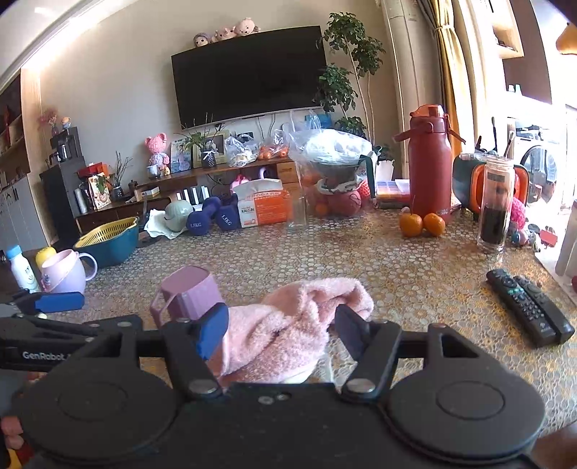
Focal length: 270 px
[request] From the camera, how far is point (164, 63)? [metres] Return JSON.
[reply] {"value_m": 1.730}
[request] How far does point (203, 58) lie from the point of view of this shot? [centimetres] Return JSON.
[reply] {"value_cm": 166.8}
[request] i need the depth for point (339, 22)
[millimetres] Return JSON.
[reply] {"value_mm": 1297}
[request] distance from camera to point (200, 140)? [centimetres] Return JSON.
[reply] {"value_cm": 196.3}
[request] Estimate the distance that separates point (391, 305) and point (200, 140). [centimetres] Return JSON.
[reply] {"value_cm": 203.7}
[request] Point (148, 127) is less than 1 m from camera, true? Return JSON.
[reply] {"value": false}
